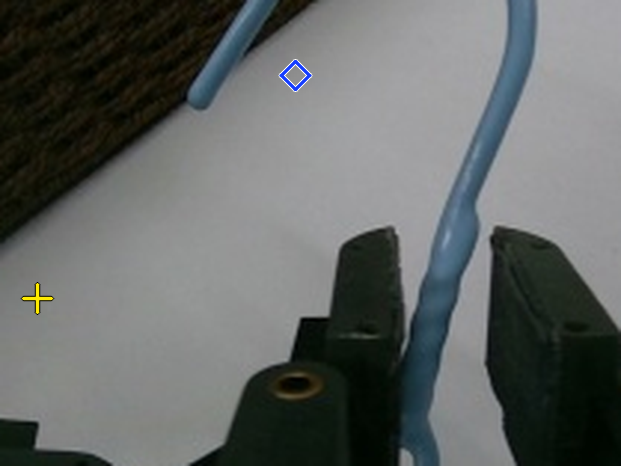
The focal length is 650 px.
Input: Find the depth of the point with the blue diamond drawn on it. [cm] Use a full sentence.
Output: The camera is separated from the point with the blue diamond drawn on it by 28.1 centimetres.
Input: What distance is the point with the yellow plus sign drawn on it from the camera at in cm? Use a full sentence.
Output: From the lens, the point with the yellow plus sign drawn on it is about 24.8 centimetres away.
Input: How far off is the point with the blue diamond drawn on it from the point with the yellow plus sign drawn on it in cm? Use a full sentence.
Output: Measured point to point, the point with the yellow plus sign drawn on it and the point with the blue diamond drawn on it are 13.4 centimetres apart.
